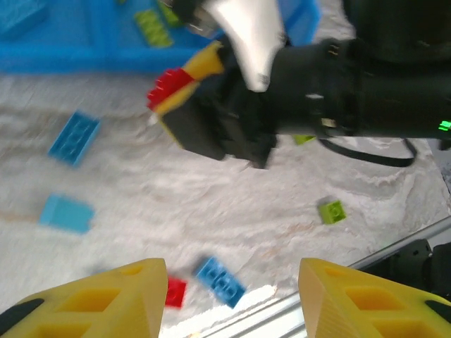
Query: How far is it, along the gripper's heading, from the fingertips to the light blue lego at [69, 148]?
Result: 22.8 cm
Query: How close are the fingertips to the bright blue plastic bin at [85, 35], distance-wise?
Result: 41.2 cm
Query: How far is the lime green lego at [157, 36] in front of your fingers, counting only the direction they point?
Result: 38.4 cm
